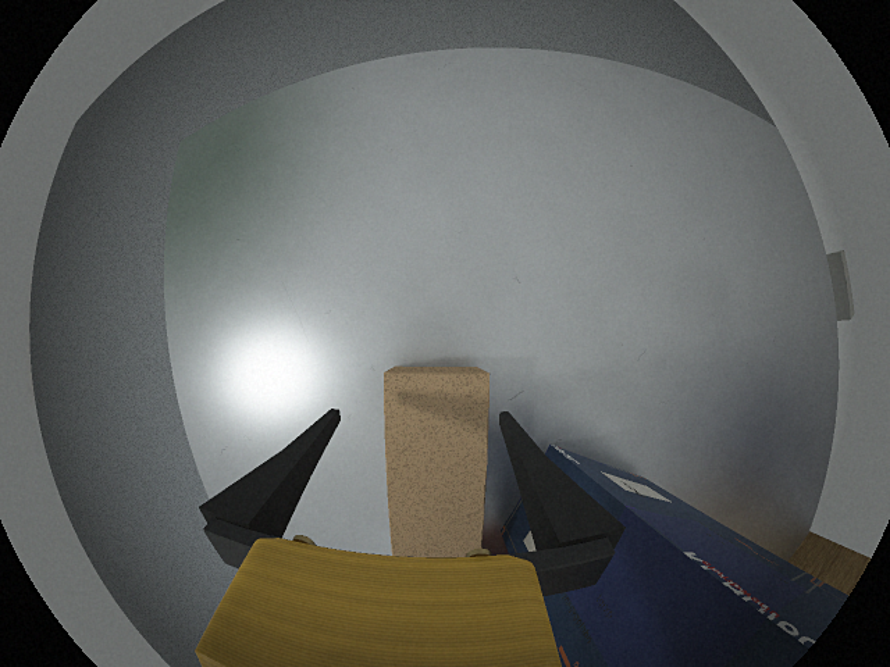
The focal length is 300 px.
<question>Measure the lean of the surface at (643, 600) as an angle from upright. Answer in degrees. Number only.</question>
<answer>0</answer>
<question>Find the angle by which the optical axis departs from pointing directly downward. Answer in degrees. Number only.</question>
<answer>3</answer>
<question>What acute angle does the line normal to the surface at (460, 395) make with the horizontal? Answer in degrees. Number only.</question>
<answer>90</answer>
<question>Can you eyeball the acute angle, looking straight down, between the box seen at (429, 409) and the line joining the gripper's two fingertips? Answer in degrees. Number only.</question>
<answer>90</answer>
